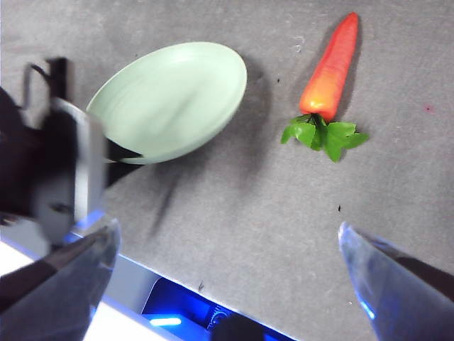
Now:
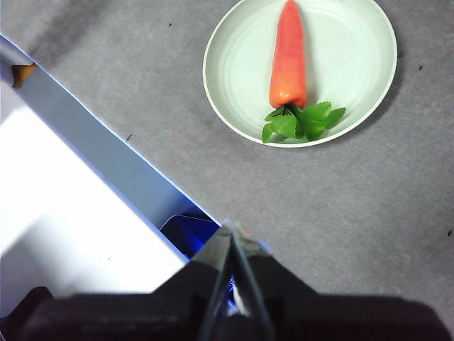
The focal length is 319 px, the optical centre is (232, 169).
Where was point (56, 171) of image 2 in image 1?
[0, 270]
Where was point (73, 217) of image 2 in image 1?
hidden
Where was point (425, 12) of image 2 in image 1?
[270, 35]
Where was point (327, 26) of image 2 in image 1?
[197, 71]
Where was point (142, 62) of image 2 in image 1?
hidden
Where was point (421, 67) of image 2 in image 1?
[278, 80]
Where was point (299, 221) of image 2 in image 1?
[217, 241]
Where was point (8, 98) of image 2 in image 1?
out of view
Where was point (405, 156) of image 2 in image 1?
[286, 156]
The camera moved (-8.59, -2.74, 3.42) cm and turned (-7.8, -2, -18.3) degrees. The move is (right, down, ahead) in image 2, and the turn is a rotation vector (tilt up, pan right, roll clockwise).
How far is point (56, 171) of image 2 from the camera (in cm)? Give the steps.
In image 1: (0, 270)
Lens distortion: small
Without the rotation = (0, 270) rotated by (7.8, 2, 18.3) degrees = (8, 151)
Parallax in x = 8 - 56 = -48 px
Pixels from centre = 8 - 232 = -224 px
Depth = (focal length * move right - pixels from centre * move ahead) / parallax = (319 * (-8.59) - (-224) * 3.42) / (-48) = (-2740.21 - (-766.08)) / (-48) = -1974.13 / (-48) = 41.1 cm
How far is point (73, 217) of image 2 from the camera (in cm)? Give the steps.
In image 1: hidden, so can't triangulate
Estimated depth: about 37.9 cm
